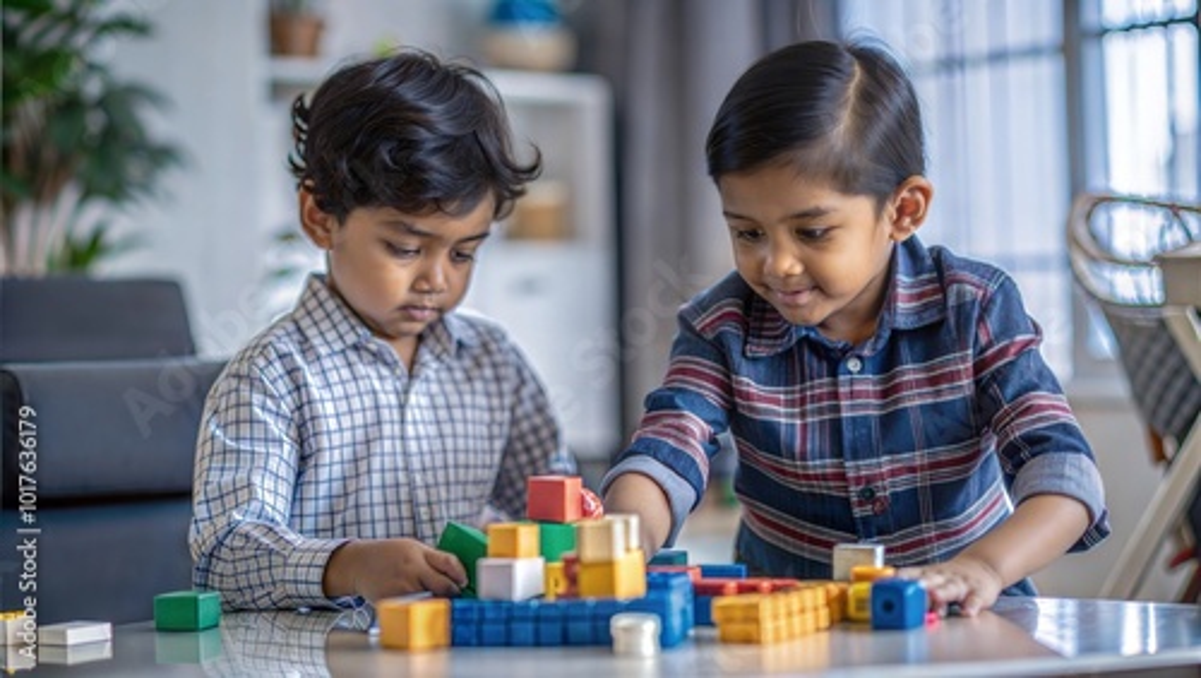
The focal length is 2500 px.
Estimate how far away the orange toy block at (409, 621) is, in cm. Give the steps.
Edge pixels: (377, 623), (450, 623)
Real span ≈ 3.7 cm
Apparent span = 450 - 377 = 73 px
Depth = focal length * real span / apparent span = 2500 * 3.7 / 73 = 126.7 cm
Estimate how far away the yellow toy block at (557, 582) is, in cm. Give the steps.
Edge pixels: (555, 561), (556, 598)
Real span ≈ 1.9 cm
Apparent span = sqrt((556 - 555)^2 + (598 - 561)^2) = 37 px
Depth = focal length * real span / apparent span = 2500 * 1.9 / 37 = 128.4 cm
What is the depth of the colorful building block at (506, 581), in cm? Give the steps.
Edge pixels: (476, 577), (544, 577)
Real span ≈ 3.5 cm
Apparent span = 544 - 476 = 68 px
Depth = focal length * real span / apparent span = 2500 * 3.5 / 68 = 128.7 cm
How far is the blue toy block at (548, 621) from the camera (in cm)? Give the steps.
Edge pixels: (550, 601), (550, 646)
Real span ≈ 2.3 cm
Apparent span = 646 - 601 = 45 px
Depth = focal length * real span / apparent span = 2500 * 2.3 / 45 = 127.8 cm
